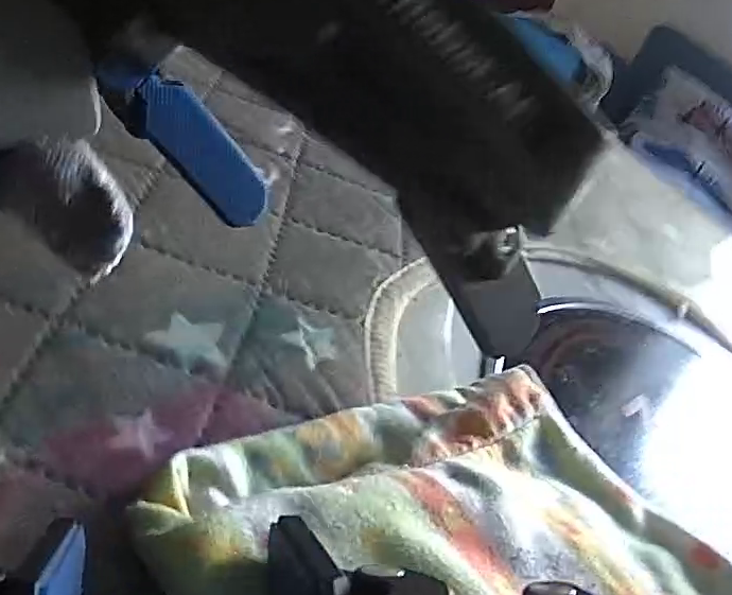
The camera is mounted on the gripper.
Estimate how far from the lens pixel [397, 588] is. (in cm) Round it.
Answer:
9 cm
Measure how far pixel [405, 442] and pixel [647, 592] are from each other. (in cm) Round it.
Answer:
8 cm
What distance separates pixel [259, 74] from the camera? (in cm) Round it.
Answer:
12 cm
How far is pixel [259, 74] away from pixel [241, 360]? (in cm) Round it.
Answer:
12 cm
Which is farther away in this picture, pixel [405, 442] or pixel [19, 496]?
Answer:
pixel [405, 442]
